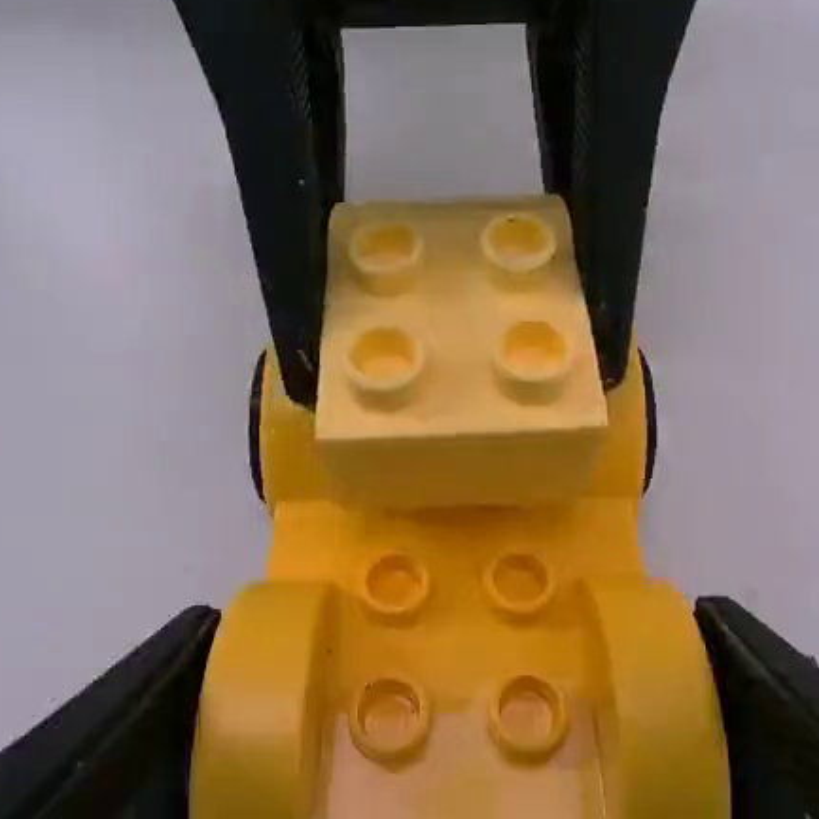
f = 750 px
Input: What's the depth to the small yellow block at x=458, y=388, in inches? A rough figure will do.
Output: 3 inches
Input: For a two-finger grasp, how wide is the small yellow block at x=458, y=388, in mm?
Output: 33 millimeters
